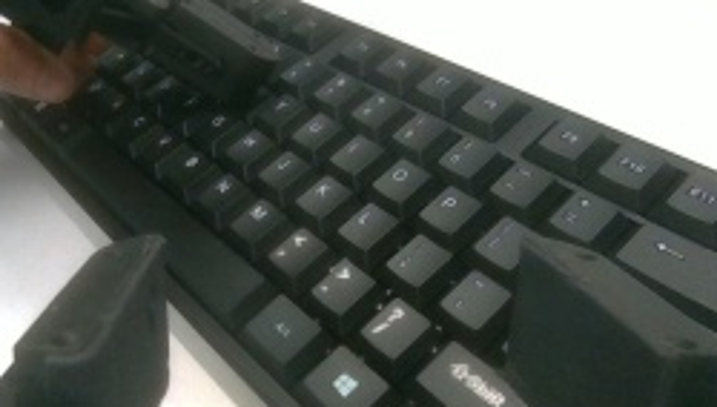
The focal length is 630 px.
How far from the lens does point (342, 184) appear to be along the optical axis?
0.200 m

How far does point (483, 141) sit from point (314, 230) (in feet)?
0.198

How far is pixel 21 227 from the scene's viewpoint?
23.3 centimetres

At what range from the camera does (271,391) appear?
0.157 metres

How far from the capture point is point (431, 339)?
0.157 meters

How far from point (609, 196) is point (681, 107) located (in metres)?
0.068

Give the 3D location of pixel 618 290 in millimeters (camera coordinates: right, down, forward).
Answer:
(33, 11, 83)

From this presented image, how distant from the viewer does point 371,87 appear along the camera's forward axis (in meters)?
0.230

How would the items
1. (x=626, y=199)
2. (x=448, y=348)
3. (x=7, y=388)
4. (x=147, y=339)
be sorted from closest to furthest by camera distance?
(x=7, y=388)
(x=147, y=339)
(x=448, y=348)
(x=626, y=199)

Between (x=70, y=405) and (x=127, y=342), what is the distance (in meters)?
0.013

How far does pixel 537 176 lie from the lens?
18.3 cm

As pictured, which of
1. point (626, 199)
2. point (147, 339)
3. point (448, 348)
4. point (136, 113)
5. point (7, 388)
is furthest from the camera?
point (136, 113)

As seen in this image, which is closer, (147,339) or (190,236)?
(147,339)

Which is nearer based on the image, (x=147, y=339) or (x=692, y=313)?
(x=147, y=339)

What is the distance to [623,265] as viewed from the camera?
0.161 m

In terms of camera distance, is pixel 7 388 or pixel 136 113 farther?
pixel 136 113

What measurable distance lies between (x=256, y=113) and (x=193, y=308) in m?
0.079

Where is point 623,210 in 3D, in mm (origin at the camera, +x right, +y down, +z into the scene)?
(70, 2, 175)

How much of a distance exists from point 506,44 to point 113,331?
227mm

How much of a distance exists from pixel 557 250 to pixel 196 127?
0.161 meters

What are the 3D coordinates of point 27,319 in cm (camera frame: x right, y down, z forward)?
(-11.4, 4.0, 20.1)

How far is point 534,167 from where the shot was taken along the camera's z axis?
0.608ft

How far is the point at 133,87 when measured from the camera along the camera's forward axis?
0.249 meters
